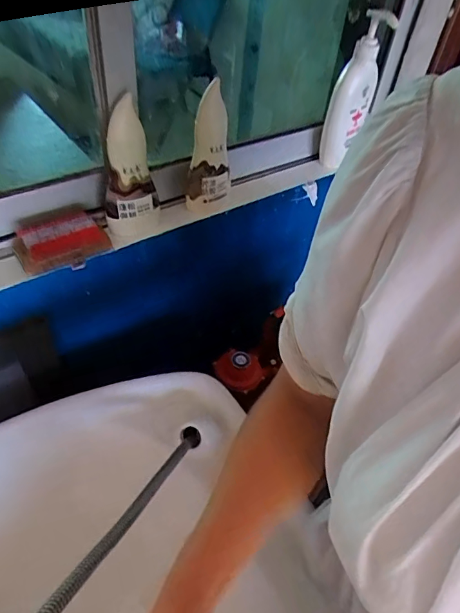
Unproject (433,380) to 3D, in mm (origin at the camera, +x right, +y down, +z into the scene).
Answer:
(101, 37, 219)

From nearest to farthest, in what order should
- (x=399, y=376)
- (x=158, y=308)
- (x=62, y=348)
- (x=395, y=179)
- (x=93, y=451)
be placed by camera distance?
(x=395, y=179) < (x=399, y=376) < (x=93, y=451) < (x=62, y=348) < (x=158, y=308)

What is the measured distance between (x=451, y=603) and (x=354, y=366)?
0.120 metres

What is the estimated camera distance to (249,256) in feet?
2.657

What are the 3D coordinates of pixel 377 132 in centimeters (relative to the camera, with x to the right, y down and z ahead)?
(7.5, -8.8, 22.4)

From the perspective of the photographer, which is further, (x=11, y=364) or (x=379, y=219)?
(x=11, y=364)

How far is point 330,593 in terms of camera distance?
0.443m

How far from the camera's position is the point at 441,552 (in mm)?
210

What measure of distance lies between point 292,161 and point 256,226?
14.0 centimetres

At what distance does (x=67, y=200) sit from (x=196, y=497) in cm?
45.7

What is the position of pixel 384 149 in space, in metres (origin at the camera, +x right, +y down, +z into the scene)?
(0.076, -0.077, 0.217)

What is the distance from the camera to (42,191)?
60.2cm

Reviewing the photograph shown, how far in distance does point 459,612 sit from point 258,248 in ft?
2.145

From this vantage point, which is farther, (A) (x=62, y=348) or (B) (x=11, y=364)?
(A) (x=62, y=348)

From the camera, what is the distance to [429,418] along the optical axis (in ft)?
0.710

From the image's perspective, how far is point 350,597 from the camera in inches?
16.27

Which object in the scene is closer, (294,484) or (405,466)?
(405,466)

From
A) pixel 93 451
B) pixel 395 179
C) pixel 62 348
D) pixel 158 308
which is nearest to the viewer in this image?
pixel 395 179

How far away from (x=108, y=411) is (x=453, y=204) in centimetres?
52.3

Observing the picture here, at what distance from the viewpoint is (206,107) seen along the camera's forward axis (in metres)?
0.582

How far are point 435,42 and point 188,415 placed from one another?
747 mm

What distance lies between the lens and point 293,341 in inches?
13.35

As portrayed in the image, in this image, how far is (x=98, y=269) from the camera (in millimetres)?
607
